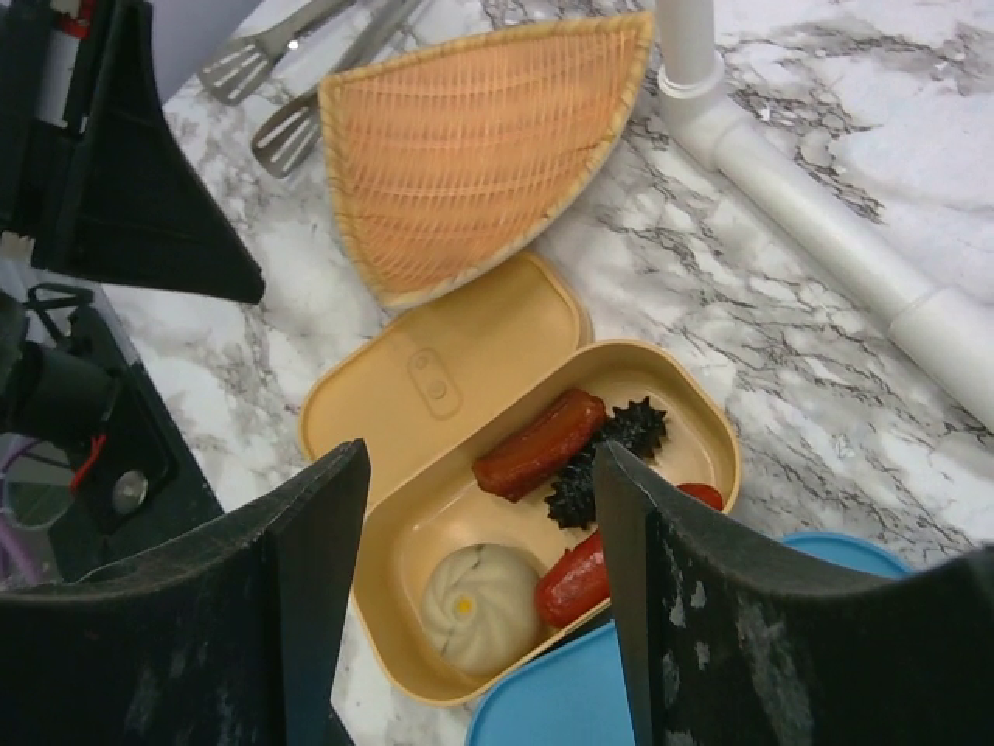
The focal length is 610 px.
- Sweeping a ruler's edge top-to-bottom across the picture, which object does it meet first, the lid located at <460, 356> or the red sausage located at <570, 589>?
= the lid
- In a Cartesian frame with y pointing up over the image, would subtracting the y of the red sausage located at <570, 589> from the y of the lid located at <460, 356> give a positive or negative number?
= positive
